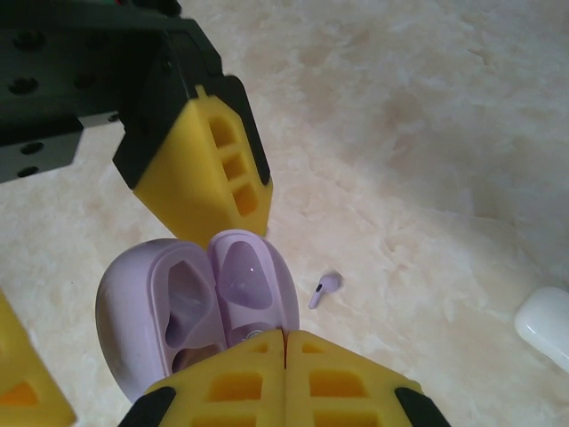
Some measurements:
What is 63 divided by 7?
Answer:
Sixty-three divided by seven is nine.
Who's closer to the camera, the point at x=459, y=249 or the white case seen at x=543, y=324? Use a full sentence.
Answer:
Between the point at x=459, y=249 and the white case seen at x=543, y=324, the one that comes first in depth is the white case seen at x=543, y=324.
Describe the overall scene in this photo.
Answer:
Yellow and black gripper parts reach over a pale, cream-colored marbled surface. An open light purple earbud case sits near the gripper, with a matching earbud lying beside it. A smooth white object is partly visible at the right edge.
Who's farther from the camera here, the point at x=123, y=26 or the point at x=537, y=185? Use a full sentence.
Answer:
Given the point at x=123, y=26 and the point at x=537, y=185, the farther one from the lens is the point at x=537, y=185.
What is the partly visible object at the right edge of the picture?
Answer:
It is a smooth, glossy white object with rounded corners.
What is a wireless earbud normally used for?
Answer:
Listening to audio
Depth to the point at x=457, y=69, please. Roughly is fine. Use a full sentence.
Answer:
The distance between the lens and the point at x=457, y=69 is 352 mm.
